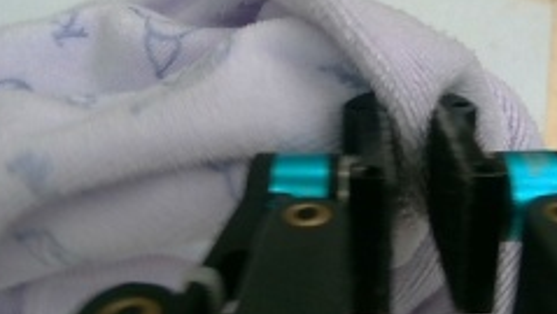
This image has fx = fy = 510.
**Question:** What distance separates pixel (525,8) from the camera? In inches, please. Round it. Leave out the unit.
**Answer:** 11

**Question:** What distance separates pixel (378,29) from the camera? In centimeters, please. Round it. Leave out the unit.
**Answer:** 12

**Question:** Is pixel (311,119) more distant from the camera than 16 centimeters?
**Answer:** No

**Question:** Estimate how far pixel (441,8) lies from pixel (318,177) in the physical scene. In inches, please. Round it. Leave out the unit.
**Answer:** 10

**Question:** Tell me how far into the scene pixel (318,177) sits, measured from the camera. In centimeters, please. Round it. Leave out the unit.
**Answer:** 8

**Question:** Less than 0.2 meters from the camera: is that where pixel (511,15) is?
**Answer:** No

